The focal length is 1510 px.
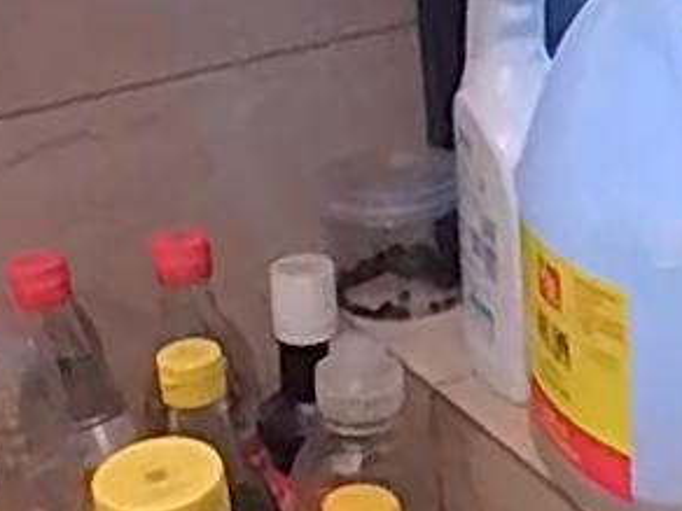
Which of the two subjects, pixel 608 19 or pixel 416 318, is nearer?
pixel 608 19

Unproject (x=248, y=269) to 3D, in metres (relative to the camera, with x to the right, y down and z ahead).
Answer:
(-0.052, 0.008, 0.855)

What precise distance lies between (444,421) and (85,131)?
239mm

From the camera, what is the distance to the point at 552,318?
614mm

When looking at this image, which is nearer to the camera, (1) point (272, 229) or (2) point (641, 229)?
(2) point (641, 229)

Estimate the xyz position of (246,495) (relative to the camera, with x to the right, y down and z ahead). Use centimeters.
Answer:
(-4.7, 11.9, 73.6)

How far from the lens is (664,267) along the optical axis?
552mm

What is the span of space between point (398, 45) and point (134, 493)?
338 millimetres

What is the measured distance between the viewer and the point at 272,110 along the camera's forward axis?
0.815 metres

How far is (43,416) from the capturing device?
738 millimetres

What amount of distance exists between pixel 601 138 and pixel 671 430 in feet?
0.376

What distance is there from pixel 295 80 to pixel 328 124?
0.112ft

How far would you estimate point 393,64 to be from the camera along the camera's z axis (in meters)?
0.825

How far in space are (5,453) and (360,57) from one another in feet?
0.923

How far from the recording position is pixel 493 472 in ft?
2.304

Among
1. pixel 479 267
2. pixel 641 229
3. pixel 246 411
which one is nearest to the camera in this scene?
pixel 641 229

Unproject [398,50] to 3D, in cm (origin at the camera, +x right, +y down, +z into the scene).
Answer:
(3.0, -11.0, 82.3)

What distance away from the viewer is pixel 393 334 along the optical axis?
0.821 meters

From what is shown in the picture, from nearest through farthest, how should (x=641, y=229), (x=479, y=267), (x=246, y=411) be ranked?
(x=641, y=229) < (x=479, y=267) < (x=246, y=411)

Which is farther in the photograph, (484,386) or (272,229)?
(272,229)

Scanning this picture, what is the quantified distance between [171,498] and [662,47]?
0.810ft

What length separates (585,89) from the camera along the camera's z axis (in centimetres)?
59.7

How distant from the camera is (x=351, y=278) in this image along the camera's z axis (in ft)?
2.859
